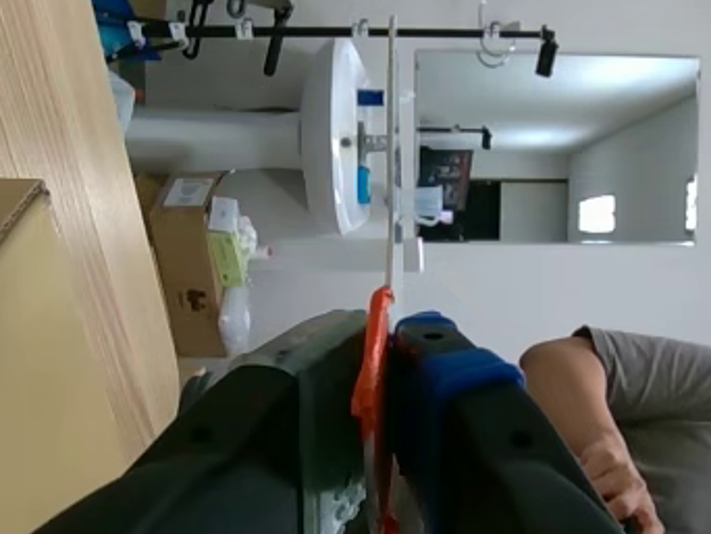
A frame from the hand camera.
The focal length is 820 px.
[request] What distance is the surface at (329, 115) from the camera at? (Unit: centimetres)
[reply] Roughly 215.1 centimetres from the viewpoint.
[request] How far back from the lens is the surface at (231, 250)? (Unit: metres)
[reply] About 2.123 metres from the camera.
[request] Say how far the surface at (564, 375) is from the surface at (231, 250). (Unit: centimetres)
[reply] It comes to 134.8 centimetres.
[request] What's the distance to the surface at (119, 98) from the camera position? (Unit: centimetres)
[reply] That's 193.9 centimetres.
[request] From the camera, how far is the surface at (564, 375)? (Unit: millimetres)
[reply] I'd say 900 millimetres.
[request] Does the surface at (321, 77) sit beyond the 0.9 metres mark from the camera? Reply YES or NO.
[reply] YES
